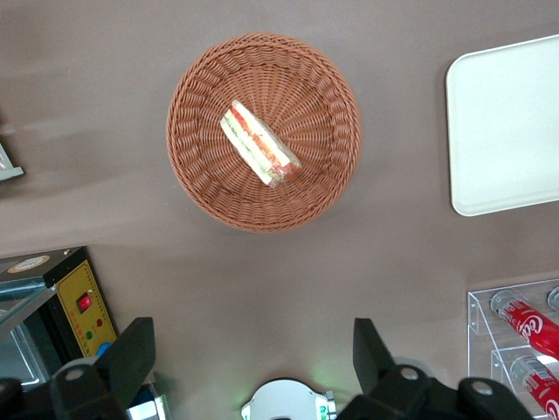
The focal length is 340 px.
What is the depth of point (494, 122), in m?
0.548
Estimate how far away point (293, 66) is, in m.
0.504
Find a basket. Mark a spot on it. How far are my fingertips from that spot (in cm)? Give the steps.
Where the fingertips would meet: at (256, 323), depth ≈ 16.3 cm
Basket: at (210, 105), depth ≈ 53.1 cm
Ahead = object depth - fingertip depth = 53.1 - 16.3 = 36.8 cm
Right of the fingertips ≈ -9.9 cm
Down from the fingertips ≈ -22.3 cm
Straight-line distance = √(ahead² + right² + down²) = √(36.8² + (-9.9)² + (-22.3)²) = 44.2 cm
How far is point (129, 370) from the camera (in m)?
0.124
